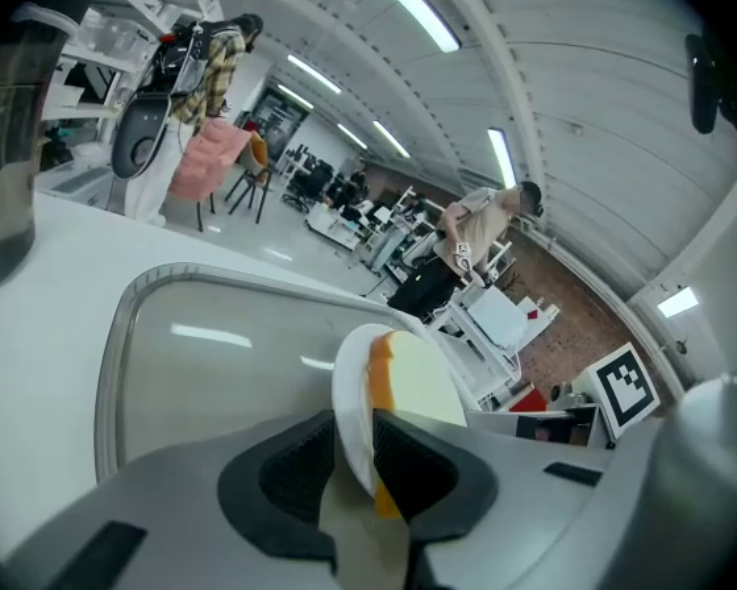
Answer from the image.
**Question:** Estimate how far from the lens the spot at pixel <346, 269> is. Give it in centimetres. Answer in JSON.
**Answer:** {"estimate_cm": 295}

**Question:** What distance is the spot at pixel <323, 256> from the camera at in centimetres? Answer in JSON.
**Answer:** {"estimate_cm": 275}

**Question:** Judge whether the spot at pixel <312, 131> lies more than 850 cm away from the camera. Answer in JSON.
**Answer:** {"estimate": false}

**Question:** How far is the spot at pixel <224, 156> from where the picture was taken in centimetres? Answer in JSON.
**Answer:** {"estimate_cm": 122}

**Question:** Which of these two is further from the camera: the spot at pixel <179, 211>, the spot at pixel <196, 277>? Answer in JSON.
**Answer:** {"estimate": "spot at pixel <179, 211>"}

